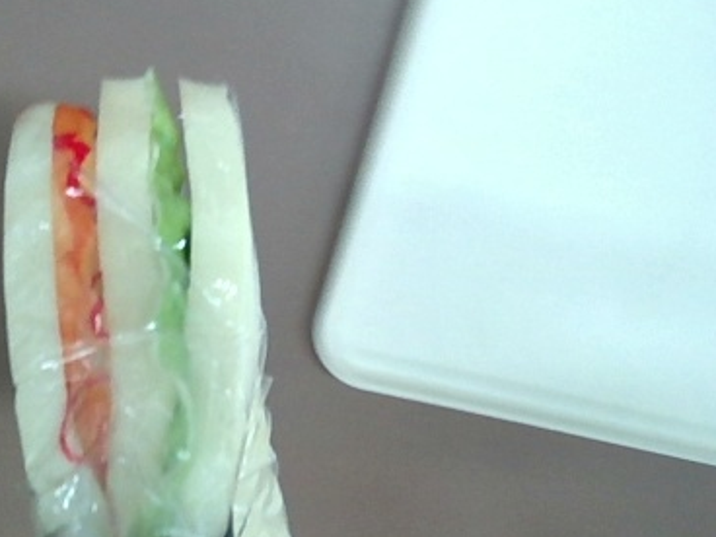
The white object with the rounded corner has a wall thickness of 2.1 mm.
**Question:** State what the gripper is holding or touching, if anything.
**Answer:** No gripper can be seen in the photo, so nothing is visibly being held or touched by one.

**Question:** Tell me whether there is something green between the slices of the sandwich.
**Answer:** Yes, there is.

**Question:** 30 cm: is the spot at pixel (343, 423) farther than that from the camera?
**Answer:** yep

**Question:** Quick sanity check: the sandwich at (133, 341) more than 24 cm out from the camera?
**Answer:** nope

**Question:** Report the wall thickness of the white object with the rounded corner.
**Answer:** Its wall thickness is 2.1 mm.

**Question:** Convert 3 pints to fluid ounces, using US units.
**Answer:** 48 US fluid ounces

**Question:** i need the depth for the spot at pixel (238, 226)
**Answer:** 13 cm

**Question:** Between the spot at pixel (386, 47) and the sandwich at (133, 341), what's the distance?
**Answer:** 28 cm

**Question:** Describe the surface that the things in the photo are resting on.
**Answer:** They are on a plain, smooth, grey-brown surface.

